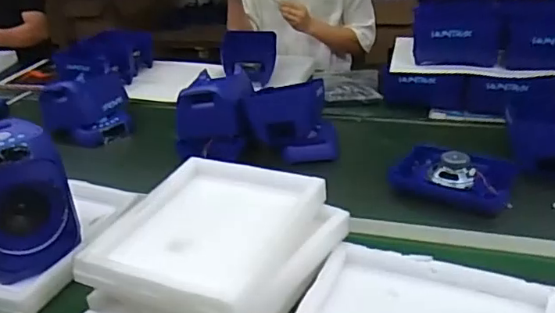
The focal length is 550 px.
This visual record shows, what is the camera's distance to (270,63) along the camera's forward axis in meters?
1.784

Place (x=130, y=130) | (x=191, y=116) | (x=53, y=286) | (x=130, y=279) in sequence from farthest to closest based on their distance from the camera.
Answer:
(x=130, y=130) > (x=191, y=116) > (x=53, y=286) > (x=130, y=279)

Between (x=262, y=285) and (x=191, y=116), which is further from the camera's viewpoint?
(x=191, y=116)

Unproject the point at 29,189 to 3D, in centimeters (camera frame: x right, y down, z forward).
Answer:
(-42.7, 5.7, 92.2)

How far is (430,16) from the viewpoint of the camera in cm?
165.3

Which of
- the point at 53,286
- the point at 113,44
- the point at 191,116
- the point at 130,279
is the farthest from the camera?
the point at 113,44

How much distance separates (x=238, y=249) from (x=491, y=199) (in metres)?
0.544

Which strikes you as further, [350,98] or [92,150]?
[350,98]

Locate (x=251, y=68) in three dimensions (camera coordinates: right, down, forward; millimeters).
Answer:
(-86, -286, 1783)

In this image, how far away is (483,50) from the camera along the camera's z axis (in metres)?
1.520

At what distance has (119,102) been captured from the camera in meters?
1.635

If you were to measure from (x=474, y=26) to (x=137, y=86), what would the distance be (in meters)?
1.090

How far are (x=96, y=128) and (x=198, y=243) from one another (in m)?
0.764

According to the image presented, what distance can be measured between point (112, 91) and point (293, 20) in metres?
0.642

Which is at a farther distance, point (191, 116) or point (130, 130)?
point (130, 130)

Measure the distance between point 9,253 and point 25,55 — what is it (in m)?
1.719

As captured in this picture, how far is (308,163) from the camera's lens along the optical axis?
1.414 meters

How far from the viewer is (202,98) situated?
1.367 meters

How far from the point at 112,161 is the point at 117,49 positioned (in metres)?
0.644

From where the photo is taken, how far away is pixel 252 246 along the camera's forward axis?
2.821 ft

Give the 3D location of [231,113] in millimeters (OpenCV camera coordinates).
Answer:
(-114, -106, 1359)

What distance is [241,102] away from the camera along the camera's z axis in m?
1.362

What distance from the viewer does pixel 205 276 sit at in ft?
2.623
